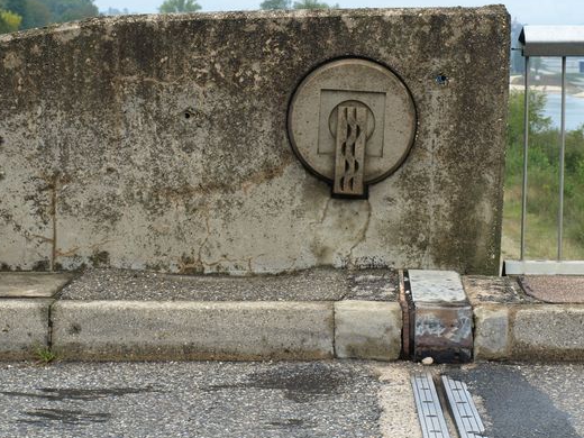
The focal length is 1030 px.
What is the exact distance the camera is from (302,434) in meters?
3.51

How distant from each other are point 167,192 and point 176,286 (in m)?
0.47

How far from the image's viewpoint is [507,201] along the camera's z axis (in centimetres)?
2050

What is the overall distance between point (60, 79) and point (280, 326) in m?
1.59

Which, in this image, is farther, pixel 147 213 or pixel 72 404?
pixel 147 213

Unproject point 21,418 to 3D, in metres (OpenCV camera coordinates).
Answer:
(-0.96, 0.71, 3.68)

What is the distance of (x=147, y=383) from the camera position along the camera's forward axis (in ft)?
13.4

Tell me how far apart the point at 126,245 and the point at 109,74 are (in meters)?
0.82

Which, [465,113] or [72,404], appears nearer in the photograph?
[72,404]

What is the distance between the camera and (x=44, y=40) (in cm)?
481

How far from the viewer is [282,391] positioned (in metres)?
3.98

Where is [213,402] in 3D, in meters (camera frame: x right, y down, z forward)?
(-0.29, 0.68, 3.84)

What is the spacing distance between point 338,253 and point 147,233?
0.92 metres

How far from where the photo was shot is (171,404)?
12.5 ft

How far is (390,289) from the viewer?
462cm

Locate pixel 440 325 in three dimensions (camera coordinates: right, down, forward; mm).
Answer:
(627, 447, 4309)

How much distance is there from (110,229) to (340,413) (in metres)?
1.77

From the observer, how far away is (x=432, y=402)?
12.6 feet

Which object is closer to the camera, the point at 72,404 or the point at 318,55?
the point at 72,404

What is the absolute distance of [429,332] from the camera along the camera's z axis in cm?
431

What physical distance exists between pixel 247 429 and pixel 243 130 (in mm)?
1731
